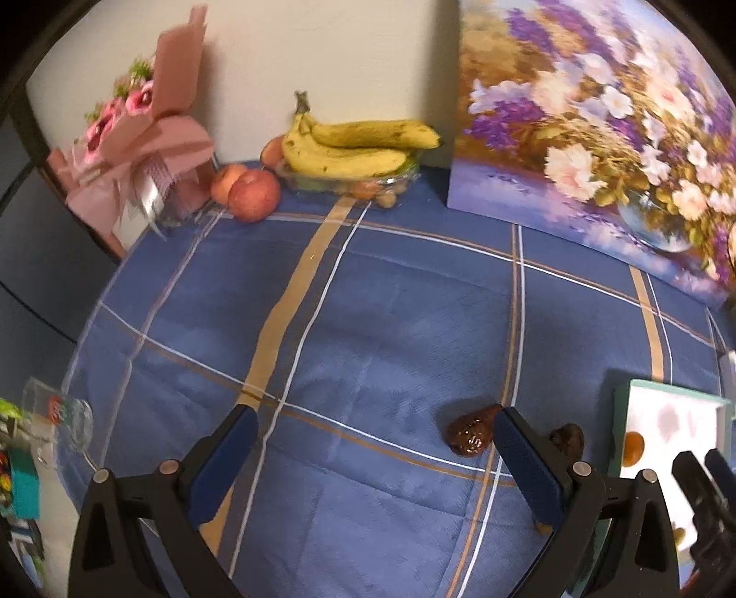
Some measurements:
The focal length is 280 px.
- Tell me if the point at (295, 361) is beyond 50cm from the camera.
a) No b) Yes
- a)
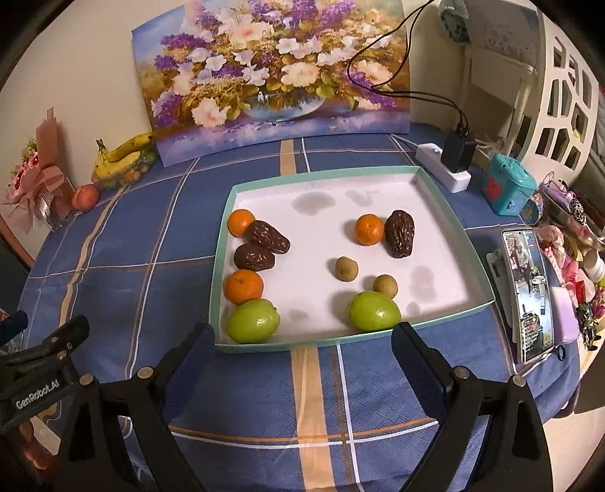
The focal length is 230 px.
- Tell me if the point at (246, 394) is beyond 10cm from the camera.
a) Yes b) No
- a)
